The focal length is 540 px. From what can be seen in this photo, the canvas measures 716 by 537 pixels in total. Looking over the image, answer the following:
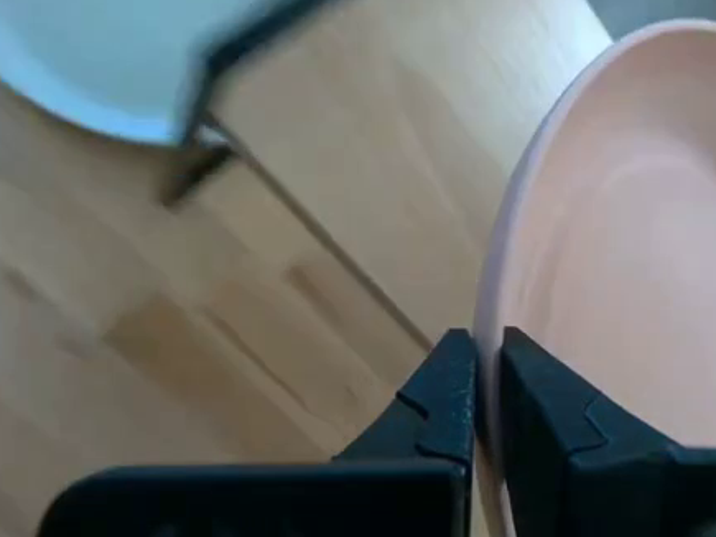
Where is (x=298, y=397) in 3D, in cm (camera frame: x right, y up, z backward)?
(-3.4, -7.8, -33.2)

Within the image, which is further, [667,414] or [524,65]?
[524,65]

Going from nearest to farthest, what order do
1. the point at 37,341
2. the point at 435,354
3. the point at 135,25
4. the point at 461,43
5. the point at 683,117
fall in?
the point at 435,354, the point at 683,117, the point at 461,43, the point at 37,341, the point at 135,25

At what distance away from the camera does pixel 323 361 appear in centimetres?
34.1

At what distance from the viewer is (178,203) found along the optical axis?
1.052 ft

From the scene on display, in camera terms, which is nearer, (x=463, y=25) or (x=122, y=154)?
(x=463, y=25)

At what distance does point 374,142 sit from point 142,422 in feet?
0.66

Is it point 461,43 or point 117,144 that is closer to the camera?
point 461,43

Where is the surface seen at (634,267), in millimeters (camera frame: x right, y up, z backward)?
(73, 0, -132)

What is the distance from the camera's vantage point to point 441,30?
0.22 m

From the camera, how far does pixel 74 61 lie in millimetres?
309

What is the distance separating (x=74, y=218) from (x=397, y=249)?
0.625ft

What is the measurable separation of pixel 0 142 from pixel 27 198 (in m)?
0.03

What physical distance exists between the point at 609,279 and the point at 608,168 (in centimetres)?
2.8

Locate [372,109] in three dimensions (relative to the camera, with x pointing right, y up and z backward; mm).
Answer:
(6, 61, -204)

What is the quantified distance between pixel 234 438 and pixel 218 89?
0.20 metres

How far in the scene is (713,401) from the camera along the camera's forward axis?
0.444 ft

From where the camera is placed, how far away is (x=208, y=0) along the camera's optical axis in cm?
34.2

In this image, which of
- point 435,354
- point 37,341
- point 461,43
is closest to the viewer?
point 435,354

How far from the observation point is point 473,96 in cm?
22.4

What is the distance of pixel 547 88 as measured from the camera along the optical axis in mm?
242

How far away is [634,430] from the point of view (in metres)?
0.06
